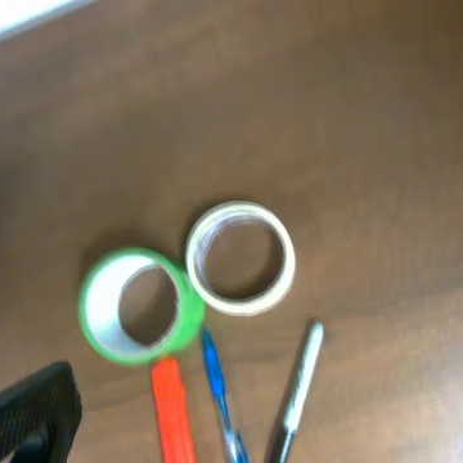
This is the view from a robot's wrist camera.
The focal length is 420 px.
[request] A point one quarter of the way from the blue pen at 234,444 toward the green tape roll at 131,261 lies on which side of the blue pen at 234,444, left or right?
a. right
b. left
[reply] b.
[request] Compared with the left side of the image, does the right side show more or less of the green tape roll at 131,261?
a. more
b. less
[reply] b.
